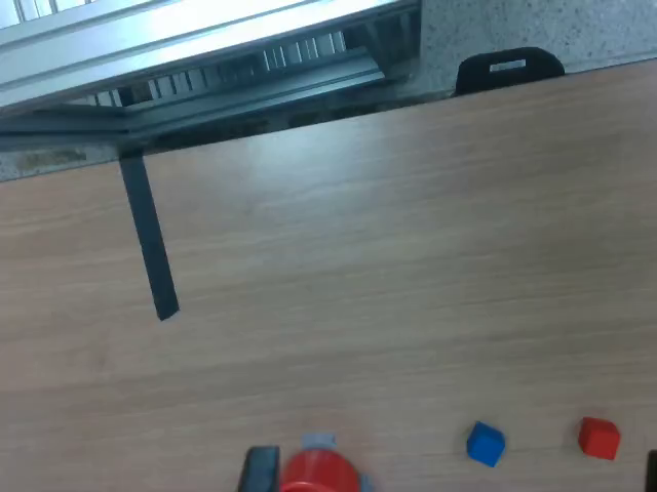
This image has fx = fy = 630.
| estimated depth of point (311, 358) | 598 mm |
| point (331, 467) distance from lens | 583 mm |
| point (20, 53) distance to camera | 524 mm |
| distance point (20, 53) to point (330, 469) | 449 mm |
